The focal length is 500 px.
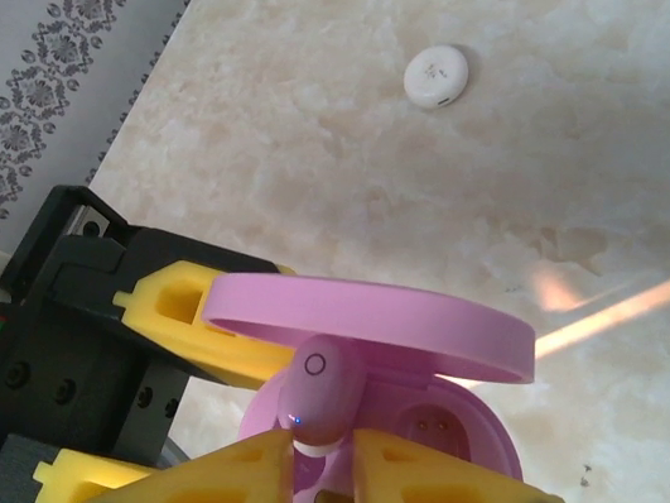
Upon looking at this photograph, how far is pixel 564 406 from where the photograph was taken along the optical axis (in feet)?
0.95

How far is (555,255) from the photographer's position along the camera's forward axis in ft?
1.04

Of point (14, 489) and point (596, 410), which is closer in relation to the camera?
point (14, 489)

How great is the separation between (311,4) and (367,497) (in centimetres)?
51.6

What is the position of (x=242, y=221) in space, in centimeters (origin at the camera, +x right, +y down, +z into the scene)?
(-8.5, -2.7, 45.5)

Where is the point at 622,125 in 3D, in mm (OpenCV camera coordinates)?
(185, -81, 324)

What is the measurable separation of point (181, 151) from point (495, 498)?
51.9 cm

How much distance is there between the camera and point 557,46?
1.187 feet

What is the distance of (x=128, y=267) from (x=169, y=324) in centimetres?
2.1

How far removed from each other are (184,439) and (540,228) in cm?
32.5

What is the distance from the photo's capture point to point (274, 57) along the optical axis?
502 mm

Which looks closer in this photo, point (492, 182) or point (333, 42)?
point (492, 182)

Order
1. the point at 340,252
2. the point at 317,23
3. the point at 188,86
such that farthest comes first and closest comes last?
1. the point at 188,86
2. the point at 317,23
3. the point at 340,252

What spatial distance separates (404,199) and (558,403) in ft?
0.58

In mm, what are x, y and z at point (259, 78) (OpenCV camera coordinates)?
(-77, -174, 504)

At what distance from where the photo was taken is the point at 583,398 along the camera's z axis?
288mm

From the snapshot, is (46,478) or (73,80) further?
(73,80)

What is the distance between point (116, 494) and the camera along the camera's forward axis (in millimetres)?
65

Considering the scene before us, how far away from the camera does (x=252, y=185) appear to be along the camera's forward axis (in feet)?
1.52

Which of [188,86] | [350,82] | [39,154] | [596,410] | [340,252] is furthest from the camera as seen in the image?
[39,154]

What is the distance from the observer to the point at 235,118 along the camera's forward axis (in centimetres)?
50.3

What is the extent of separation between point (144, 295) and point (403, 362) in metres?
0.07

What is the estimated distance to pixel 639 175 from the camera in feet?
1.02
